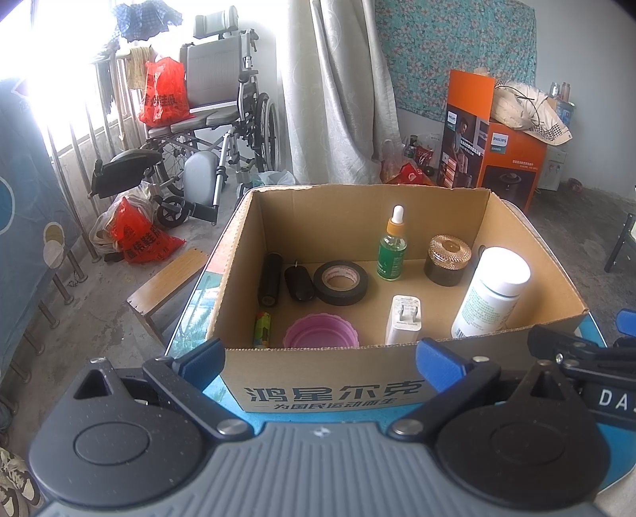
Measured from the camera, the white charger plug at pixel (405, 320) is 271 mm away.
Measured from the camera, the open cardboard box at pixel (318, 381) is 205 mm away.
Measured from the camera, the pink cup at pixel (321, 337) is 306 mm away.
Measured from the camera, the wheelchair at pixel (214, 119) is 1082 mm away.
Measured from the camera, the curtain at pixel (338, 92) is 1081 mm away.
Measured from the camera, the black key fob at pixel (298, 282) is 364 mm away.
